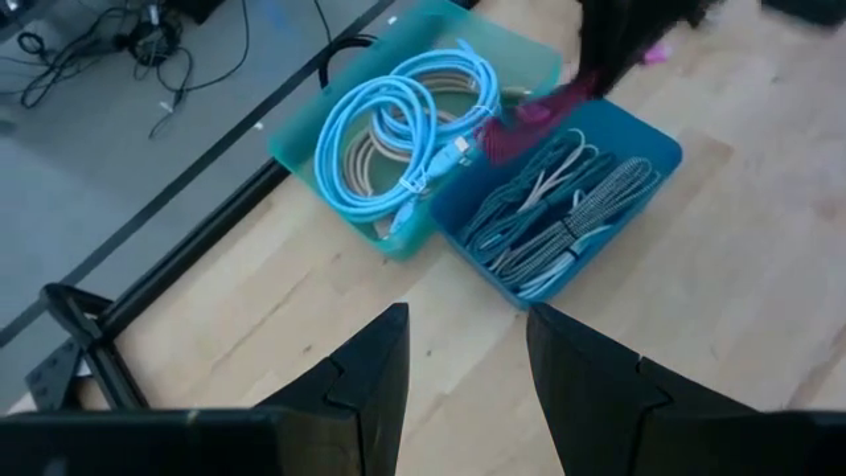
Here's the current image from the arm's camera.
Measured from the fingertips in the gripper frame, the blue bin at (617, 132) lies 0.167m to the right, 0.016m up and 0.312m forward.
